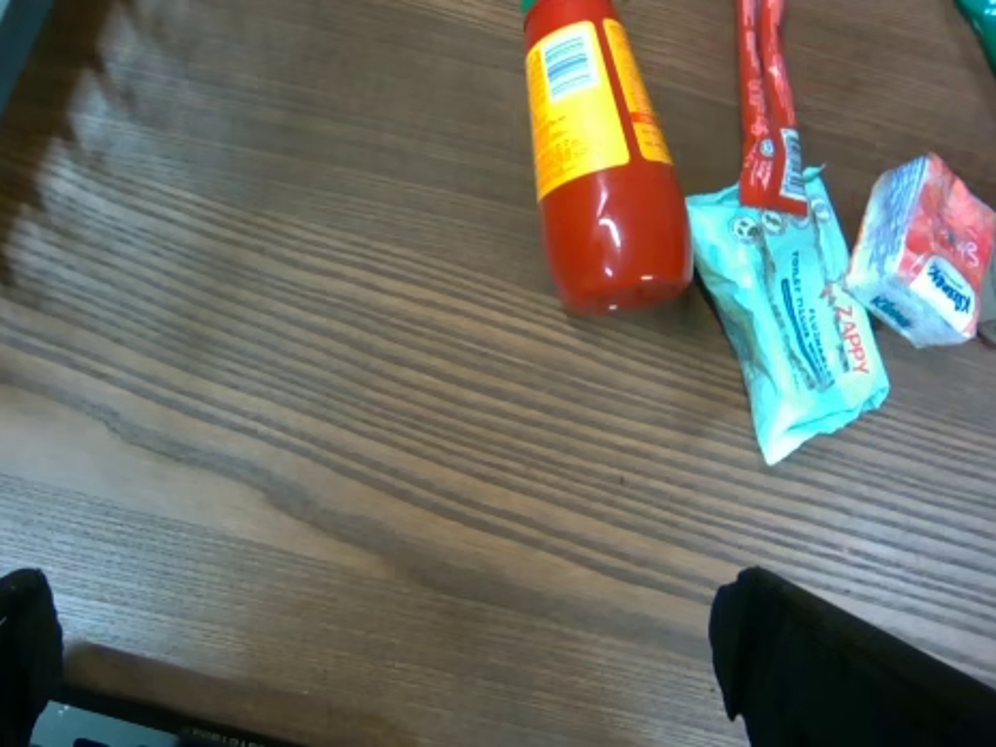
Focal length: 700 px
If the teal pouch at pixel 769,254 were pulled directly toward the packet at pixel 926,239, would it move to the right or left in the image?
Right.
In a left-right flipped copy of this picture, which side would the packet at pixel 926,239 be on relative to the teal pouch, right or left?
Left.
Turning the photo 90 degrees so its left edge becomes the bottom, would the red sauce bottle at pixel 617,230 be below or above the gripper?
Above.
